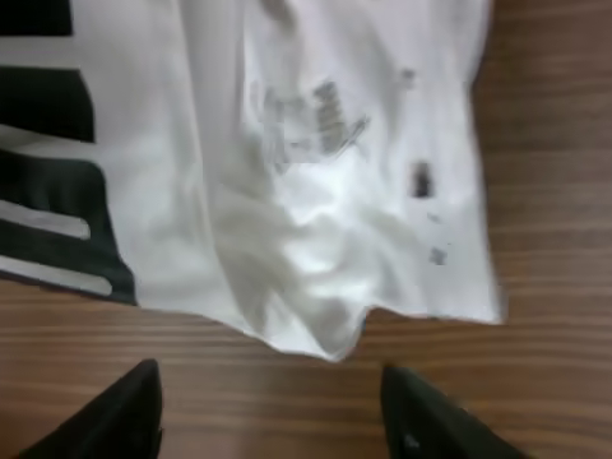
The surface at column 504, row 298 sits 19.0 cm from the camera.
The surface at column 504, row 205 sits 16.8 cm from the camera.
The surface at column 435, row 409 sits 7.0 cm from the camera.
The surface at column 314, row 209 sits 16.2 cm from the camera.
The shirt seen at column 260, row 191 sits 16.0 cm from the camera.
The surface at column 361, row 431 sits 25.2 cm from the camera.
